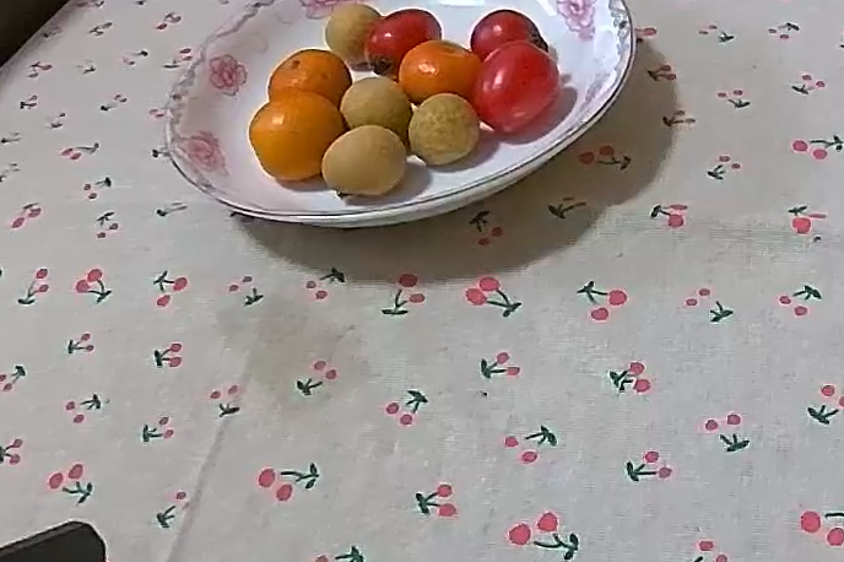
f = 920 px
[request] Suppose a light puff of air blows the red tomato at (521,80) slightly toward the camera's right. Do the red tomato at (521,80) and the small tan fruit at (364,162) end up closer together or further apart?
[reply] further apart
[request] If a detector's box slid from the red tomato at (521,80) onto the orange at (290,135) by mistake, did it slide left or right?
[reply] left
